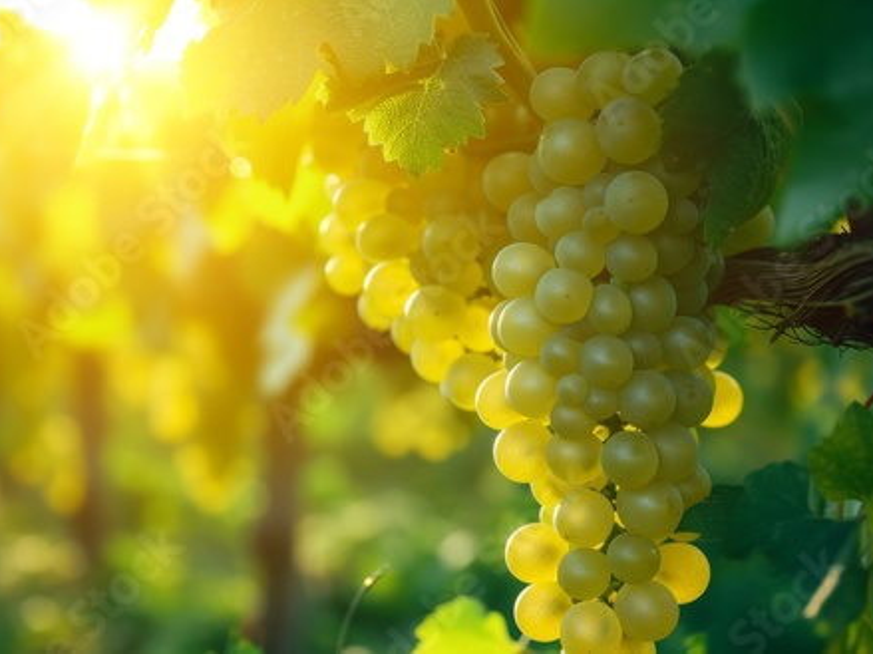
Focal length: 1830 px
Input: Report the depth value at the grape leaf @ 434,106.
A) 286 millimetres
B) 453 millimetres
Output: B) 453 millimetres
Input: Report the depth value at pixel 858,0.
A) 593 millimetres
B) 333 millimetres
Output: B) 333 millimetres
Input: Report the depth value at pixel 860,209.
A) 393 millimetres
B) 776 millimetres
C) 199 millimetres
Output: A) 393 millimetres
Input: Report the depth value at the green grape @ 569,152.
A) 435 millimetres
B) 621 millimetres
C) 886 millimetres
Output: A) 435 millimetres
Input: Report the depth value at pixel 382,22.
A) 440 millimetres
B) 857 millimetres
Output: A) 440 millimetres
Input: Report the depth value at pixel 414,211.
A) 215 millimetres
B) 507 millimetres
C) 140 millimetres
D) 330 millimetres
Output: B) 507 millimetres
